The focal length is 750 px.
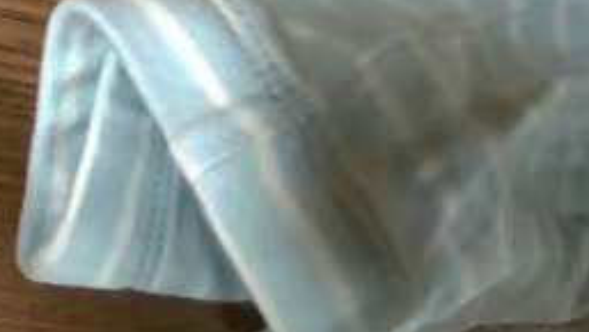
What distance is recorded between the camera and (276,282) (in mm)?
138

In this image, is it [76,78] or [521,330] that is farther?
[521,330]

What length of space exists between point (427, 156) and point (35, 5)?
7.7cm

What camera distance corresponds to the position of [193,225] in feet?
0.464

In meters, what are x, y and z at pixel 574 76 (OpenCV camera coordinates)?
(0.058, -0.018, 0.152)

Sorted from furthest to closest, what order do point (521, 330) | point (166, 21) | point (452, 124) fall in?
point (521, 330) > point (452, 124) > point (166, 21)

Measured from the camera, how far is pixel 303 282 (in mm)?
140

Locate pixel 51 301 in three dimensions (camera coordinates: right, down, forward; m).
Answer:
(-0.049, 0.027, 0.150)

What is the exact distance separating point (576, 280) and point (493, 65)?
0.061 m

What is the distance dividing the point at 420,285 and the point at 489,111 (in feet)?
0.126

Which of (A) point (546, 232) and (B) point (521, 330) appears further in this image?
(B) point (521, 330)

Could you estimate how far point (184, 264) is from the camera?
0.476ft

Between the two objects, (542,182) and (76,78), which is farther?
(542,182)

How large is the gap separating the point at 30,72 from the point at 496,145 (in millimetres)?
90

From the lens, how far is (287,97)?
0.441ft

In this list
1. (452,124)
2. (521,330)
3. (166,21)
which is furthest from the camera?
(521,330)

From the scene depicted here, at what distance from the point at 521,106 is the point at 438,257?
0.116ft

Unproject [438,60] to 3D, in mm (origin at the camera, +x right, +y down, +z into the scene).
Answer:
(28, -20, 143)

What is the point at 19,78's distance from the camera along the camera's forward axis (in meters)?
0.132

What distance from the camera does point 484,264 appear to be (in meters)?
0.160

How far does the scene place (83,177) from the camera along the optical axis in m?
0.132

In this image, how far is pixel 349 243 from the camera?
0.144 metres
